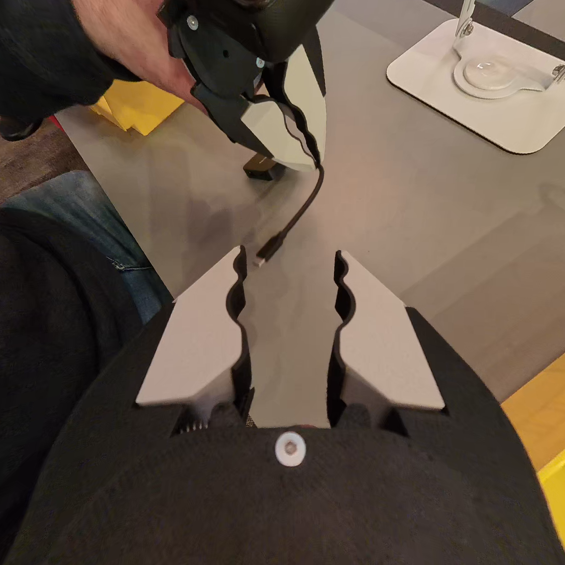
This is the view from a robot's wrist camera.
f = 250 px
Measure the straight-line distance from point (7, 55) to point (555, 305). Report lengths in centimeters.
49.8 cm.
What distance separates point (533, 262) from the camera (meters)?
0.252 m.
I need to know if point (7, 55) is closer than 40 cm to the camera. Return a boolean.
True
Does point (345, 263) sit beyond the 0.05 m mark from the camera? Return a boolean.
True
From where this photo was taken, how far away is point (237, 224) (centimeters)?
30.9 cm.
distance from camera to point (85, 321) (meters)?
0.263 m.
